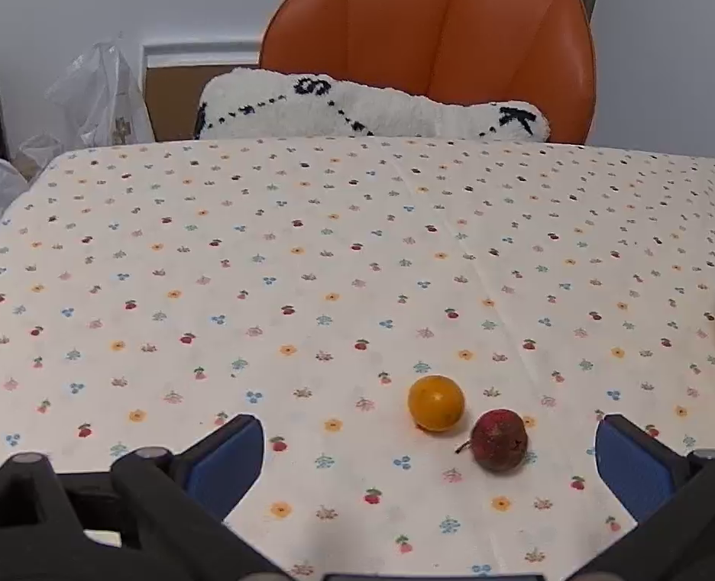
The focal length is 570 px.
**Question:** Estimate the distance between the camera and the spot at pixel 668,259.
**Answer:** 37.0 centimetres.

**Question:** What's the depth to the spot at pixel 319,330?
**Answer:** 29.0 centimetres.

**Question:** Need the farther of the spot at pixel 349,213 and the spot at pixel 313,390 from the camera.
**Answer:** The spot at pixel 349,213.

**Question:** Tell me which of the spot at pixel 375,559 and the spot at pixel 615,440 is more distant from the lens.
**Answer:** The spot at pixel 375,559.

